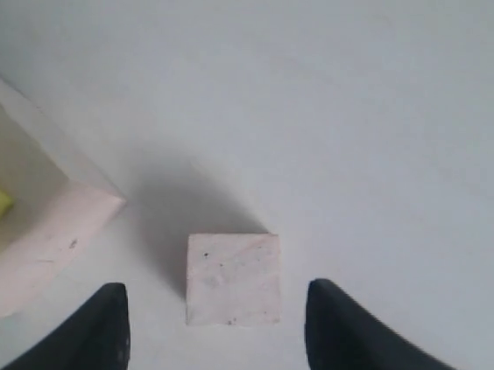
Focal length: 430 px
How much jaw opening does the small cube seen at (232,268) require?
Answer:
38 millimetres
